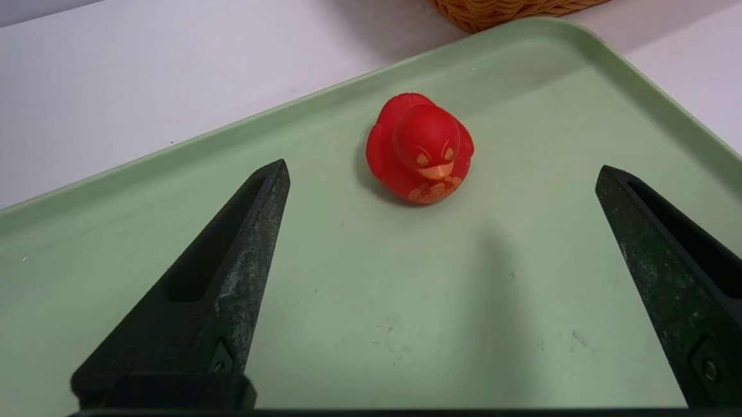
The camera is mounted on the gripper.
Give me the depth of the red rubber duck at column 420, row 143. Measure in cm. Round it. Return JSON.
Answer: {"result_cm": 16}
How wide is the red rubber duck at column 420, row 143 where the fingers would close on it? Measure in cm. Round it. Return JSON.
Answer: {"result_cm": 5}
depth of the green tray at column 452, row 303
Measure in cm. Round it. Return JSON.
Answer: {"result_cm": 16}
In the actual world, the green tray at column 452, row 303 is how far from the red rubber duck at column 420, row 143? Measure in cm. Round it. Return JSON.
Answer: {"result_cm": 6}
